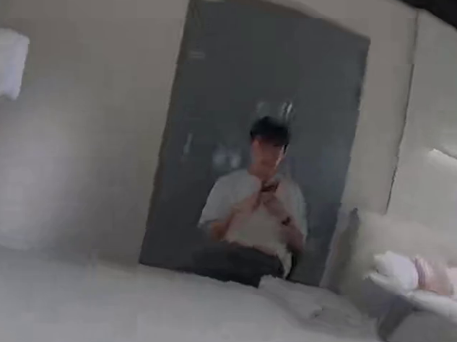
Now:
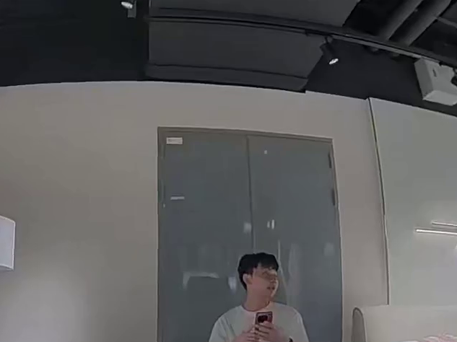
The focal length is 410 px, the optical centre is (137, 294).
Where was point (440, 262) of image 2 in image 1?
[445, 191]
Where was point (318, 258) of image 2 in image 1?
[329, 148]
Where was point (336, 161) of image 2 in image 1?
[368, 63]
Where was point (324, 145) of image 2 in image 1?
[361, 42]
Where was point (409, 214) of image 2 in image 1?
[428, 134]
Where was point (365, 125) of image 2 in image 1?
[407, 35]
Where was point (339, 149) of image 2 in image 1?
[375, 52]
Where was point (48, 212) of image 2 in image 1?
[62, 45]
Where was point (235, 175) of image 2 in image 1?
[265, 45]
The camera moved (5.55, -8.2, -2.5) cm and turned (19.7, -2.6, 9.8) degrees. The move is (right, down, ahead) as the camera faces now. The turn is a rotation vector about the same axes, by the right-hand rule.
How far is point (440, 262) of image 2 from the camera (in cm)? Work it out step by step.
Same point in image 1: (445, 191)
Lens distortion: too large to triangulate
Depth by eye ≈ 291.2 cm
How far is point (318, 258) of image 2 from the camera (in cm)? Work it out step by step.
Same point in image 1: (329, 148)
Lens distortion: too large to triangulate
Depth by eye ≈ 296.4 cm
